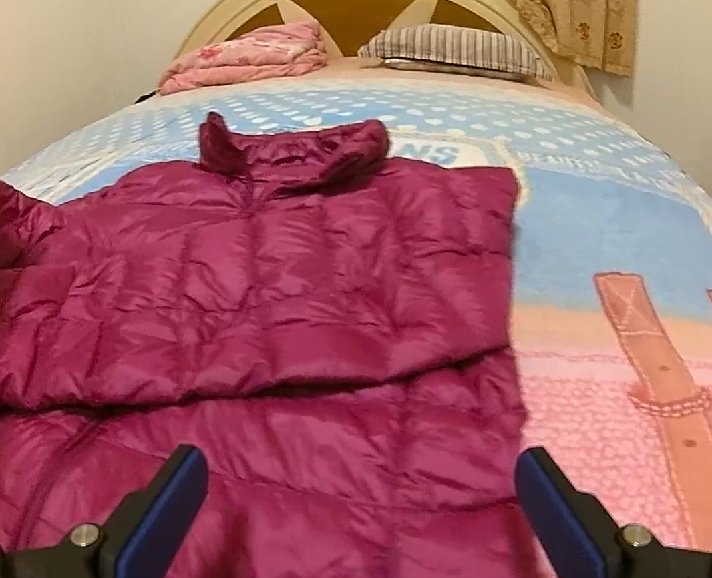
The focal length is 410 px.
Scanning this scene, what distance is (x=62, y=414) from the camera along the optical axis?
0.154 m

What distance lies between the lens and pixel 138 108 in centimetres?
107.0

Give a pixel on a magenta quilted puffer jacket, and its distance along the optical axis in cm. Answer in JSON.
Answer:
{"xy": [263, 296], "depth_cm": 21.8}

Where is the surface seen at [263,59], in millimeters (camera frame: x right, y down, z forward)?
(-304, -777, 1191)

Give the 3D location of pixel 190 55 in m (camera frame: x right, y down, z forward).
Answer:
(-0.589, -0.861, 1.220)

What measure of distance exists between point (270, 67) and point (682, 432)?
1.388 m

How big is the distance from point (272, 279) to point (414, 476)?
0.442 ft

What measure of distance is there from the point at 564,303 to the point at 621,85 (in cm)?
170.6

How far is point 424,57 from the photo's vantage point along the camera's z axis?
1187mm

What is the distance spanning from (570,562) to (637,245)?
337 mm

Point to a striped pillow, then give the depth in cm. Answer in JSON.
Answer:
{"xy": [450, 49], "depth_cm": 116.3}

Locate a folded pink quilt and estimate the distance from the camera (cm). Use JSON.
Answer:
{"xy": [250, 59], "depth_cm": 119.3}

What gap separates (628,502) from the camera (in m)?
0.129

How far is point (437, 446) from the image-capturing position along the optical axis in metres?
0.145

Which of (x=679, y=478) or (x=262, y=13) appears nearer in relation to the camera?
(x=679, y=478)

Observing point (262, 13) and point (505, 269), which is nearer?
point (505, 269)

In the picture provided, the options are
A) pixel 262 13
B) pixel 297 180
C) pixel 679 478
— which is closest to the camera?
pixel 679 478

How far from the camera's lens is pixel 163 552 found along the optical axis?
71 mm

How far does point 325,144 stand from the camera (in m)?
0.427

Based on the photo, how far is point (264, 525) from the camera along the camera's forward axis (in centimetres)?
12.1
